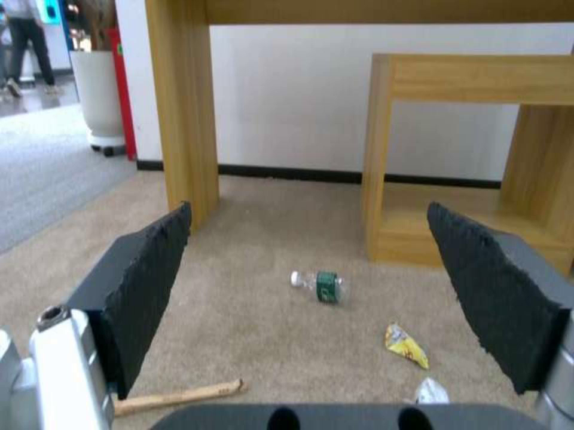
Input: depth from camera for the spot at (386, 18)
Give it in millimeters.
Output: 989 millimeters
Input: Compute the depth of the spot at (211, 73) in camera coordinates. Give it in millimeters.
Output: 1144 millimeters
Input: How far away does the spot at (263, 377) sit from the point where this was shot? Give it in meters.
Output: 0.587 meters
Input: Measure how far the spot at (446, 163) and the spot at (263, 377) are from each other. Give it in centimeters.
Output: 117.6 centimeters
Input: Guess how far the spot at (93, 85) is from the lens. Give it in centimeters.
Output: 165.2 centimeters
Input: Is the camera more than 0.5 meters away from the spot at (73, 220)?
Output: yep
